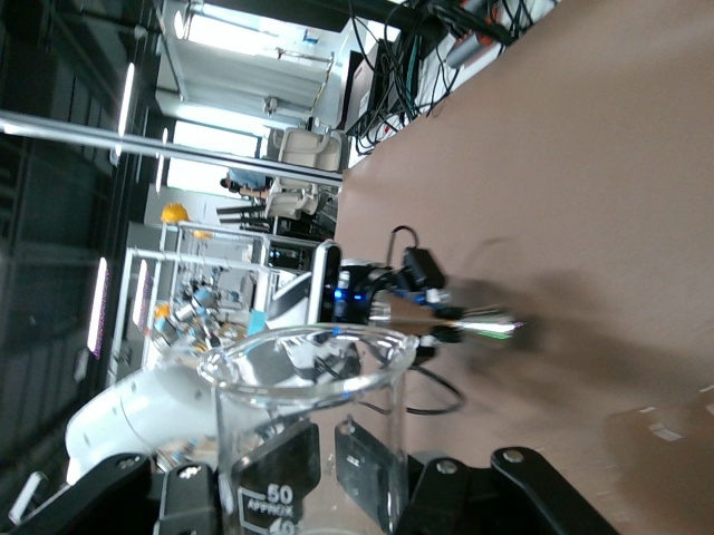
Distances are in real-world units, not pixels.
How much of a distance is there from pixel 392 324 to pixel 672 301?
20.6cm

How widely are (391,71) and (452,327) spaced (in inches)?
29.40

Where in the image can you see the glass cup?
(308, 429)

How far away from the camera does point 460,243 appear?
0.621 meters

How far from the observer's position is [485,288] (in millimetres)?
544

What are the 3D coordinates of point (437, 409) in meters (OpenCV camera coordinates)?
(0.112, 0.202, 0.620)

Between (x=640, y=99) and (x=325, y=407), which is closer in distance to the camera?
(x=325, y=407)

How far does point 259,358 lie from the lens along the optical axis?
0.417 ft

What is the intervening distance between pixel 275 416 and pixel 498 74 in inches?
23.96

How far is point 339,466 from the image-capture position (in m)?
0.094

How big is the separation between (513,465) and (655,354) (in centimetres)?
28.5

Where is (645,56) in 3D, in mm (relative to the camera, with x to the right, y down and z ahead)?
(241, -180, 360)

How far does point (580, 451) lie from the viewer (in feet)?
1.219

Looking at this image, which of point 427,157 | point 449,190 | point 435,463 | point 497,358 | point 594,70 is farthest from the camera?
point 427,157

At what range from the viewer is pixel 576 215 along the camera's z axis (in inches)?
16.26

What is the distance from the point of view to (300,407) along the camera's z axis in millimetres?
90

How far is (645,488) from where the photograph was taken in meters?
0.314

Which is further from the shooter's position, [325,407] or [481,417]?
[481,417]
